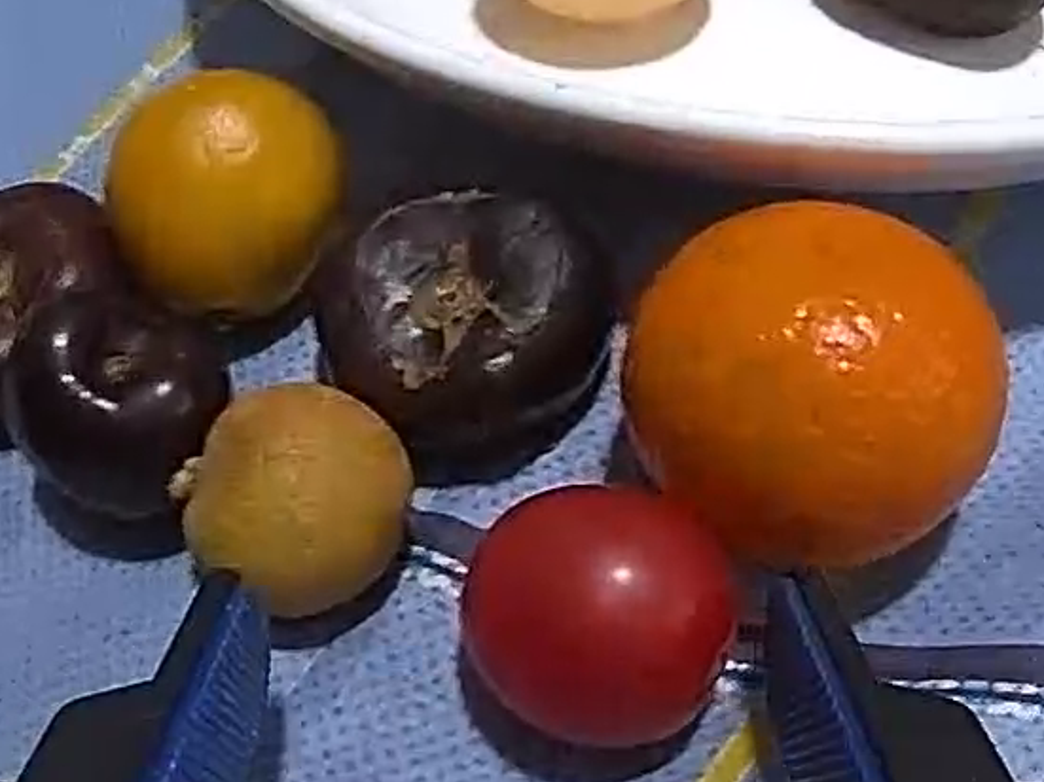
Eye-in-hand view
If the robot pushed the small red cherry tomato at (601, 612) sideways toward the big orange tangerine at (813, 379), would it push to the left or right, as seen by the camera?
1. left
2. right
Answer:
2
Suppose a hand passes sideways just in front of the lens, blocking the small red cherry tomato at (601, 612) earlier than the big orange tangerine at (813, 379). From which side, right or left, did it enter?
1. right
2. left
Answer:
2
